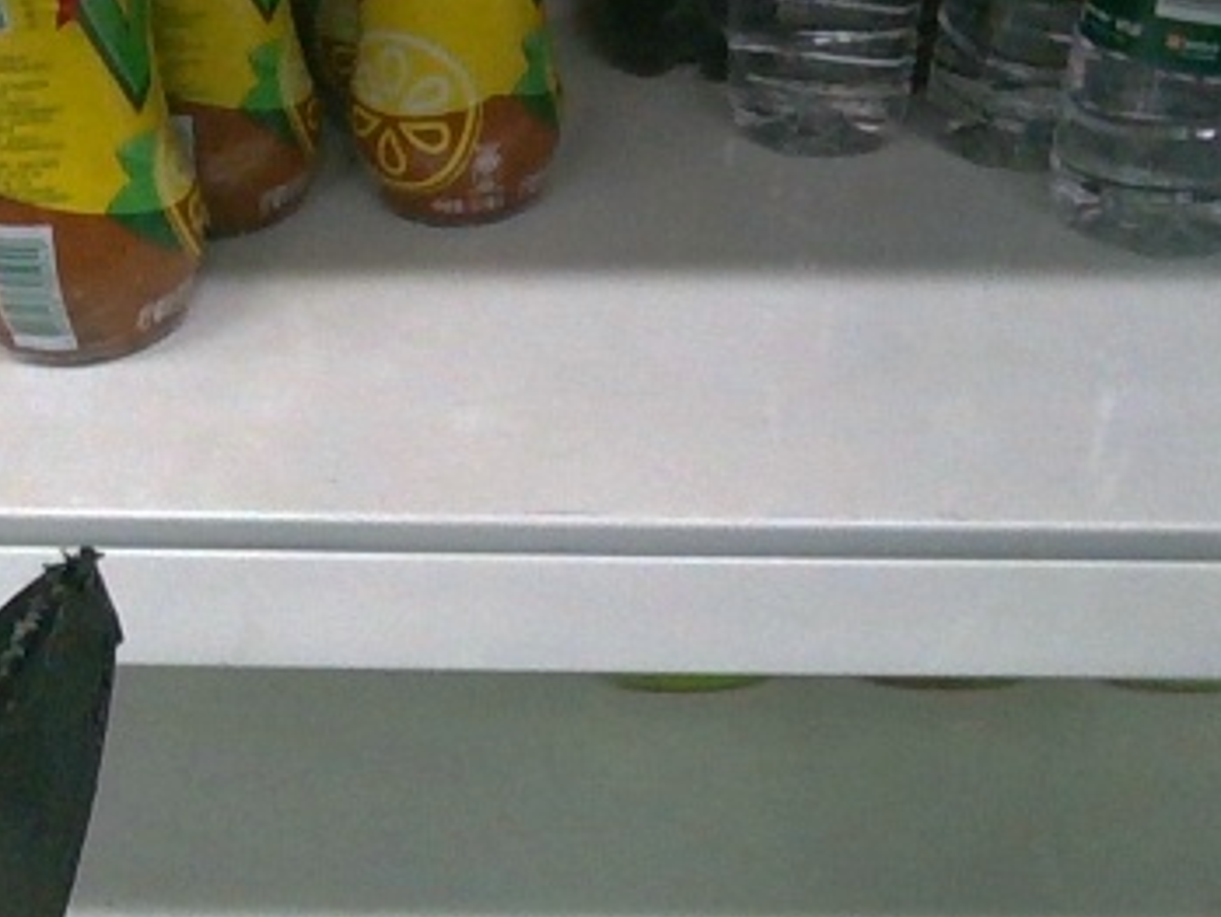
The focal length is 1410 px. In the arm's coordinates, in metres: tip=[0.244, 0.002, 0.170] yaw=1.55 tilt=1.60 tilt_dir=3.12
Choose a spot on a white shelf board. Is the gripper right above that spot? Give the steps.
White shelf board: at (739, 407)
Where the gripper would land: below the picture
Offset right in the picture ~ 0.038 m
Offset up in the picture ~ 0.227 m
Picture right, in the arm's axes = (cos(yaw), sin(yaw)) = (cos(1.55), sin(1.55)) = (0.021, 1.000)
Picture up, in the arm's axes = (-sin(yaw), cos(yaw)) = (-1.000, 0.021)
Move = offset right * picture right + offset up * picture up = 0.038 * (0.021, 1.000) + 0.227 * (-1.000, 0.021) = (-0.226, 0.043) m
Goal = tip + move = (0.244, 0.002) + (-0.226, 0.043) = (0.018, 0.045) m
Distance to move = sqrt((-0.226)**2 + 0.043**2) = 0.230 m
Lined up (within 0.02 m)? 0.230 >= 0.02, so no
